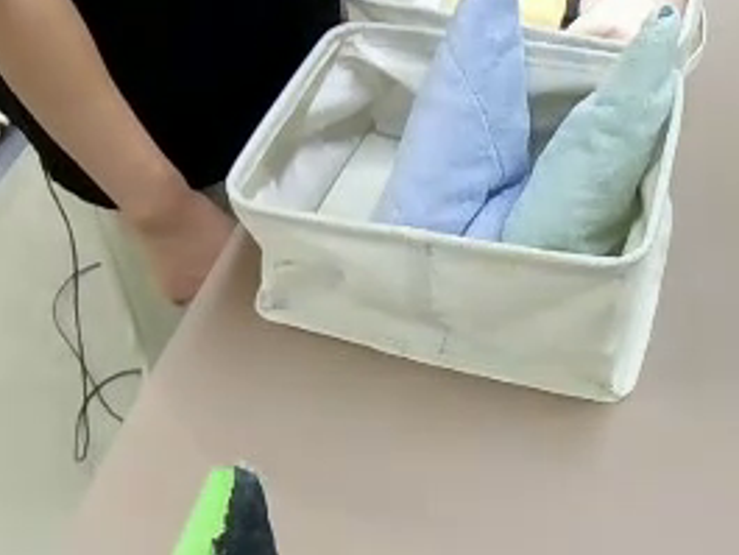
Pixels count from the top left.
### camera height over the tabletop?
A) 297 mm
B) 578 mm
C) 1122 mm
B

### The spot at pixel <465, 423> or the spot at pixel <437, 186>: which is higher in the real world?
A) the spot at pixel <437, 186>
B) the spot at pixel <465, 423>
A

